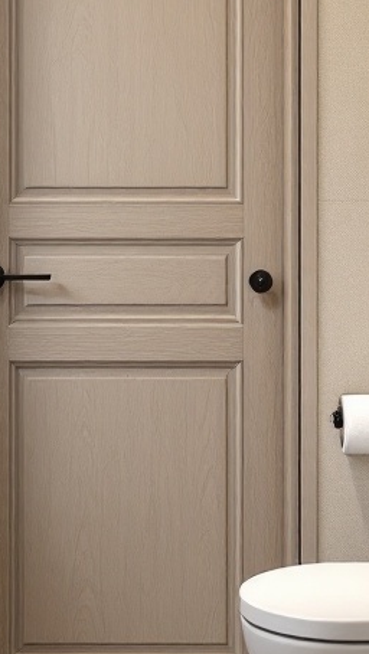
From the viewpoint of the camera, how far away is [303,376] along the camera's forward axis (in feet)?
9.89

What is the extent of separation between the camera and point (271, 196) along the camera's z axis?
10.1 ft

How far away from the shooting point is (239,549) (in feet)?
10.3

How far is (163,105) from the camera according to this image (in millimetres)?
3049

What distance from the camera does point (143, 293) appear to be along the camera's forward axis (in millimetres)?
3090

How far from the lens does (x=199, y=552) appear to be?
3.14 m

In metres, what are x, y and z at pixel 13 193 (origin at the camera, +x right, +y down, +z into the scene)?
(-0.38, -0.30, 3.08)

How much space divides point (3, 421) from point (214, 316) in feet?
1.71

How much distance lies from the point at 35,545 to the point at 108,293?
584 millimetres

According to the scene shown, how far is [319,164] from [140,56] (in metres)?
0.46

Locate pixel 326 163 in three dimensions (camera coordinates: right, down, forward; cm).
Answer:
(30, -35, 296)

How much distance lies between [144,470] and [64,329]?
0.36m

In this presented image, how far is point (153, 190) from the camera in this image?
3.08m

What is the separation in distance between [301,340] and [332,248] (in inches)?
8.2

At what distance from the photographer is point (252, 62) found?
3.04m

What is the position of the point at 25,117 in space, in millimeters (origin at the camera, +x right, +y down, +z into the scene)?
(-354, -465, 3054)

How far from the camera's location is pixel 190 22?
119 inches

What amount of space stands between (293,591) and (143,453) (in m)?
0.69
